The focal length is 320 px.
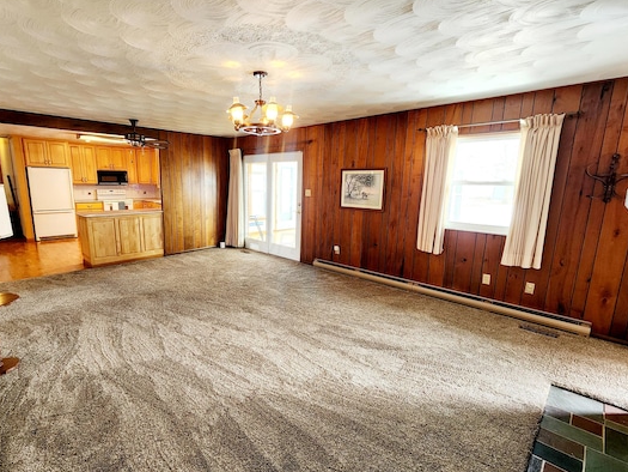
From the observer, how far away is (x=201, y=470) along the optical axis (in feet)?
5.07

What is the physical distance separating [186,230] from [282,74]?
14.4ft

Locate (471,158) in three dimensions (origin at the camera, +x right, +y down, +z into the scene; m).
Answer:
(1.88, -0.92, 4.02)

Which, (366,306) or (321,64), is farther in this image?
(366,306)

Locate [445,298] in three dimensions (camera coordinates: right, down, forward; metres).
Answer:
(1.64, 0.80, 4.15)

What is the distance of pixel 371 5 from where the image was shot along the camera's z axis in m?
1.75

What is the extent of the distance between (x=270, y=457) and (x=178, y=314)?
6.98 feet

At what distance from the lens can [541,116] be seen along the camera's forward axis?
11.1ft

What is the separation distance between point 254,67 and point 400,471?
9.65 feet

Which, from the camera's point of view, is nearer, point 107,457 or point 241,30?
point 107,457

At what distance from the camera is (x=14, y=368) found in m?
2.21

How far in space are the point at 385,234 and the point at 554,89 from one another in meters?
2.37

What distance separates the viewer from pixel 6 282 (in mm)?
4055

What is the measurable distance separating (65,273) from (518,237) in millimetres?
6102

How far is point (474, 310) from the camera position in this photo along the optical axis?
385 cm

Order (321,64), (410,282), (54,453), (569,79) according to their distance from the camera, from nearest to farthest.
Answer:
1. (54,453)
2. (321,64)
3. (569,79)
4. (410,282)

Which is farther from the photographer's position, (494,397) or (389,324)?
(389,324)

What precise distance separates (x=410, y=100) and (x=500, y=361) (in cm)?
287

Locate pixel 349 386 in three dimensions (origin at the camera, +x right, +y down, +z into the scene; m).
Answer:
(0.25, 1.10, 2.31)

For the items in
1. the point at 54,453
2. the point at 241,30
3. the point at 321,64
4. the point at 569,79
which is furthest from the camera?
the point at 569,79

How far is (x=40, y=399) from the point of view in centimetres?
193

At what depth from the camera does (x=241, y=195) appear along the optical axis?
659 cm

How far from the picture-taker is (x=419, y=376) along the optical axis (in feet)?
8.17
